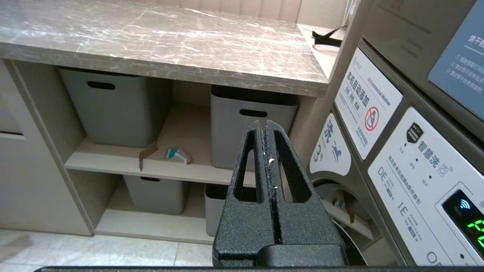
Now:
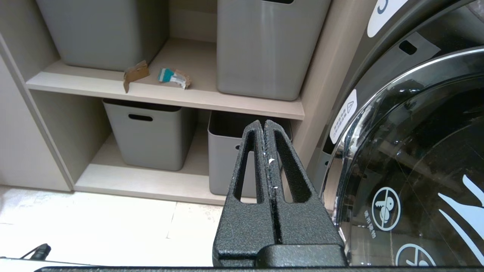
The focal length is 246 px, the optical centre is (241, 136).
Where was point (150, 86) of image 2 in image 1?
[158, 162]
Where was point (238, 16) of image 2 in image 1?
[226, 123]
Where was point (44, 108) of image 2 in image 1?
[75, 178]
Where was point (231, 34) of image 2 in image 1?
[221, 133]
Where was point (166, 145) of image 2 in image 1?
[170, 197]
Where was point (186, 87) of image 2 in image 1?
[187, 163]
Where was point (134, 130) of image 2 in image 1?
[144, 186]
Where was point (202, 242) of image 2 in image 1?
out of view
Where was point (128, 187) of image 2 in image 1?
[139, 230]
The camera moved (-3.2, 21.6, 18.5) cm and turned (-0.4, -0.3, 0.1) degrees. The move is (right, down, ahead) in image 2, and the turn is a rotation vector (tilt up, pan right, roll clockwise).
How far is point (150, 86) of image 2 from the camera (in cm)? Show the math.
Match in image 1: (158, 162)
Lens distortion: small
Corrected for the turn = (158, 162) rotated by (0.4, 0.3, -0.1) degrees = (160, 160)
Shift in y = 160 - 86 = 74 px
Pixels from centre = 160 - 136 = 24 px
Depth = (focal length * move down - pixels from centre * move ahead) / shift = (246 * 21.6 - 24 * 18.5) / 74 = (5313.6 - 444) / 74 = 4869.6 / 74 = 65.8 cm
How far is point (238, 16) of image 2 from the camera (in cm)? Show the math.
Match in image 1: (226, 123)
Lens distortion: small
Corrected for the turn = (226, 123) rotated by (0.4, 0.3, -0.1) degrees = (227, 121)
Shift in y = 121 - 16 = 105 px
Pixels from centre = 121 - 136 = -15 px
Depth = (focal length * move down - pixels from centre * move ahead) / shift = (246 * 21.6 - (-15) * 18.5) / 105 = (5313.6 - (-277.5)) / 105 = 5591.1 / 105 = 53.2 cm
